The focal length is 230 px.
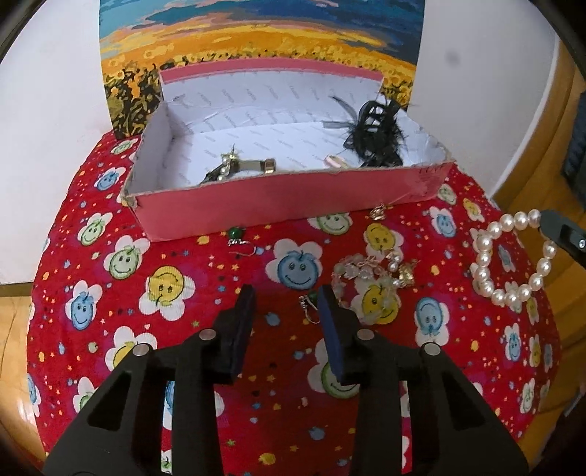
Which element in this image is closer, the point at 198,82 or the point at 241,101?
the point at 198,82

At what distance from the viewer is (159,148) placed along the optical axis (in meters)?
0.19

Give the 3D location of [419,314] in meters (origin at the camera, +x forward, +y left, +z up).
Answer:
(0.131, -0.094, -0.056)

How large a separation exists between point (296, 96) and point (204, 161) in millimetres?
143

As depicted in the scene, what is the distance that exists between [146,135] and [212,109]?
10.6cm

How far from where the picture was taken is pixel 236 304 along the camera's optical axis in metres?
0.10

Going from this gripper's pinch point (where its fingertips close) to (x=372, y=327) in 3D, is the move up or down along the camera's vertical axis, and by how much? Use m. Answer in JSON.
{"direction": "down", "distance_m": 0.024}

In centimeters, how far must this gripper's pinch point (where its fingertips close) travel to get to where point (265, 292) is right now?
1.5

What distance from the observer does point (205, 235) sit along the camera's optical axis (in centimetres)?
15.9

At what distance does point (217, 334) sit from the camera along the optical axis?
8.0cm

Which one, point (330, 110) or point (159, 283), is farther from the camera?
point (330, 110)

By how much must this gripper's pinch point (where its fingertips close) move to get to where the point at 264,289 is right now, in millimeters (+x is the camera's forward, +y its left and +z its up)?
(9, 13, 0)

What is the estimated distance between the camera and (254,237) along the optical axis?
0.530 ft

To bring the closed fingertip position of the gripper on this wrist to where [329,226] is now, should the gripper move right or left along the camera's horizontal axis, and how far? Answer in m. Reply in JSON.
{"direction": "right", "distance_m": 0.034}

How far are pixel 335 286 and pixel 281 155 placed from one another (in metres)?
0.14

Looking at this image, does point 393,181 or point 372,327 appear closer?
point 372,327

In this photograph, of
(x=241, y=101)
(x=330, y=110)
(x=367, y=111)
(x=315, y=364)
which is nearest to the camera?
(x=315, y=364)

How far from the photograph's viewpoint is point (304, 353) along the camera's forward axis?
4.58 inches

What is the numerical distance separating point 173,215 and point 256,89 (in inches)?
7.40

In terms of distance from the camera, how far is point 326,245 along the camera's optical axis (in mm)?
163

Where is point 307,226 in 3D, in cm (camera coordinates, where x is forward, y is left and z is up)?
(17.1, -1.6, 0.6)

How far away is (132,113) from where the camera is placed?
23.1cm

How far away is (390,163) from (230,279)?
0.19m

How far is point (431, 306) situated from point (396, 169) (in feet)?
0.34

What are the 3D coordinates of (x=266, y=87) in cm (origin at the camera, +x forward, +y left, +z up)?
(22.7, 2.3, 17.5)

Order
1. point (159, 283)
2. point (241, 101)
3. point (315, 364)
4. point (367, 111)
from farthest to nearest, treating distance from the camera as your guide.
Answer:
point (241, 101), point (367, 111), point (159, 283), point (315, 364)

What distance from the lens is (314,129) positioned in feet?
0.88
